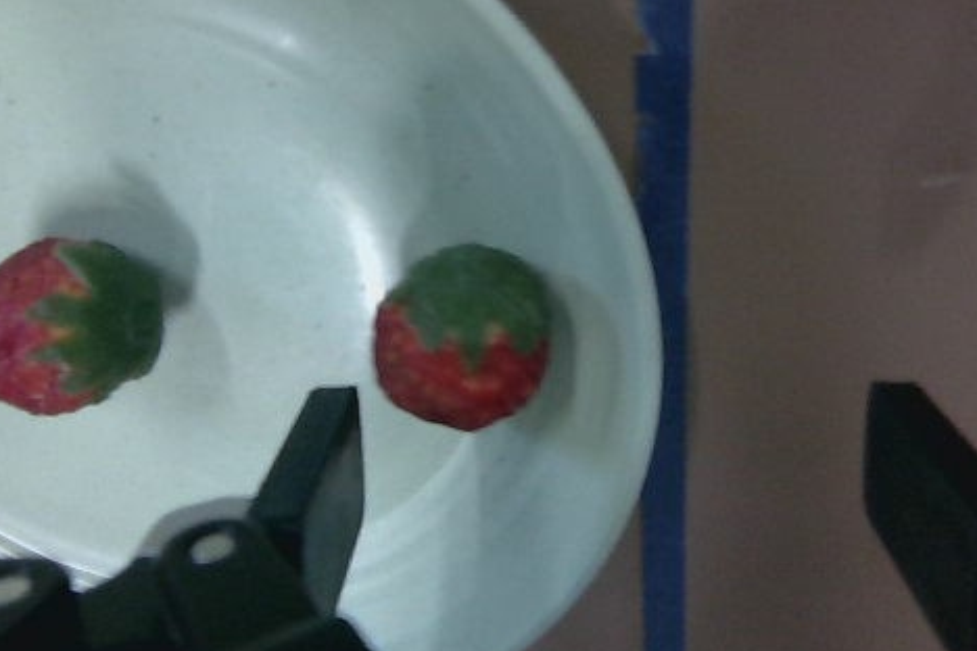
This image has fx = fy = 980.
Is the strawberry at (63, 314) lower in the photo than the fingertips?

No.

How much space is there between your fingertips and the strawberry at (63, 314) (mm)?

About 94 mm from the strawberry at (63, 314).

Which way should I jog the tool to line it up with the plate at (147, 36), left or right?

It's left for the plate at (147, 36).

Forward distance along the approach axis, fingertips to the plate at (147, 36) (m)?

Around 0.013 m forward.

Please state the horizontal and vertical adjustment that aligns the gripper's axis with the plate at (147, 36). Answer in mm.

Shift 77 mm left and 62 mm up.

